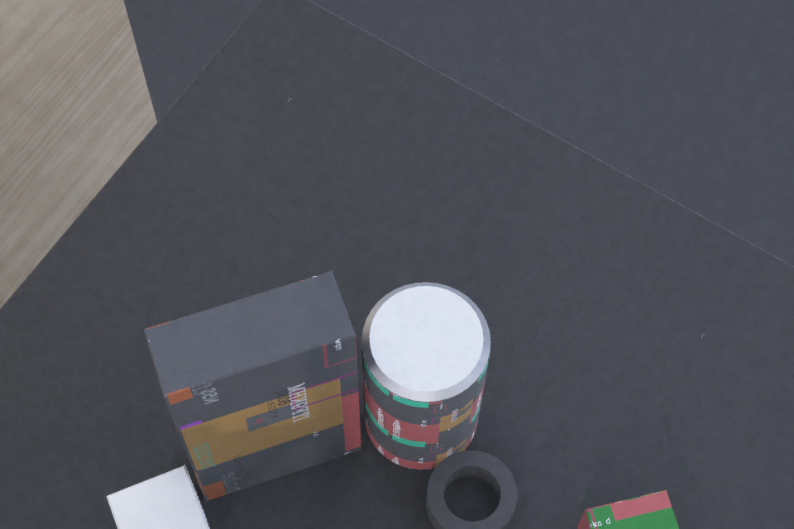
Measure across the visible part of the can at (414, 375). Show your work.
Physical span ≈ 6.3 cm
Edges: (363, 375), (485, 375)
Apparent span = 485 - 363 = 122 px
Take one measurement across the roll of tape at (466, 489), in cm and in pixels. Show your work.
Physical span ≈ 5.0 cm
Edges: (427, 489), (516, 489)
Apparent span = 516 - 427 = 89 px
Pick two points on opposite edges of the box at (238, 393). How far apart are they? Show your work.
Physical span ≈ 9.3 cm
Edges: (171, 416), (356, 355)
Apparent span = sqrt((356 - 171)^2 + (416 - 355)^2) = 195 px
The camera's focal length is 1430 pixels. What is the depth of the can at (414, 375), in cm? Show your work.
Distance = focal length * physical span / apparent span = 1430 * 6.3 / 122 = 73.8 cm
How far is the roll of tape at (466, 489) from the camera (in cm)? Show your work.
Distance = focal length * physical span / apparent span = 1430 * 5.0 / 89 = 80.3 cm
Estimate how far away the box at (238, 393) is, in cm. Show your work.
Distance = focal length * physical span / apparent span = 1430 * 9.3 / 195 = 68.2 cm
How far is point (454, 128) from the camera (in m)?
0.925
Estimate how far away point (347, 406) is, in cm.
75.7
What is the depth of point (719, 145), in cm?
182.8
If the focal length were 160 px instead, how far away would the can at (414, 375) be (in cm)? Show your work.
Distance = focal length * physical span / apparent span = 160 * 6.3 / 122 = 8.3 cm
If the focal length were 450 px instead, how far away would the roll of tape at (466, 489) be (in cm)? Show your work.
Distance = focal length * physical span / apparent span = 450 * 5.0 / 89 = 25.3 cm
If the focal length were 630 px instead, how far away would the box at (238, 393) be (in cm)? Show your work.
Distance = focal length * physical span / apparent span = 630 * 9.3 / 195 = 30.0 cm
